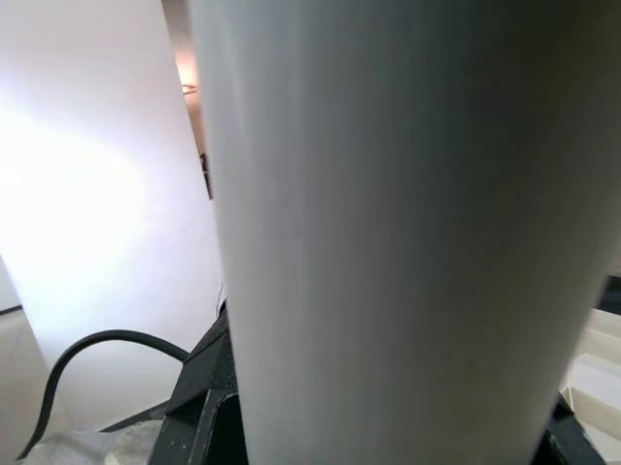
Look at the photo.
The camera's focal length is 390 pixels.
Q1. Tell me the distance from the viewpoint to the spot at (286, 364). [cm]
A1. Looks like 6.0 cm.

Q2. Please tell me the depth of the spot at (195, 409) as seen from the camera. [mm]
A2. Maybe 64 mm.

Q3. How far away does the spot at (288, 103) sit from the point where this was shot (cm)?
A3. Maybe 5.0 cm.

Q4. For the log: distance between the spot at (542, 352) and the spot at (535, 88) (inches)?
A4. About 1.4 in.

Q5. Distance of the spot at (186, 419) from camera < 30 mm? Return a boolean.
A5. False

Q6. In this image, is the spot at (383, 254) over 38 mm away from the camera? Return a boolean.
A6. True

